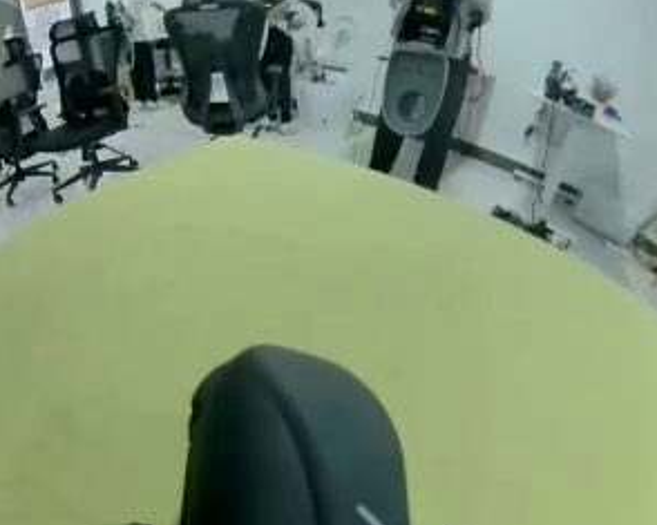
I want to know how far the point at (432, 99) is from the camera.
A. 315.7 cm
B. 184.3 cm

B

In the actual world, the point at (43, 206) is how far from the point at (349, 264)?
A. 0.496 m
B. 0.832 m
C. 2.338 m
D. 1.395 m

C

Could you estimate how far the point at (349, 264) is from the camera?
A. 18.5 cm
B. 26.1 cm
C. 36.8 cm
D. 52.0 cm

B

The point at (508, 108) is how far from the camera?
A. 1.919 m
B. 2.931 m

B

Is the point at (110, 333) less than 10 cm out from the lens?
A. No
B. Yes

A

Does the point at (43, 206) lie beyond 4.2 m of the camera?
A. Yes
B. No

B

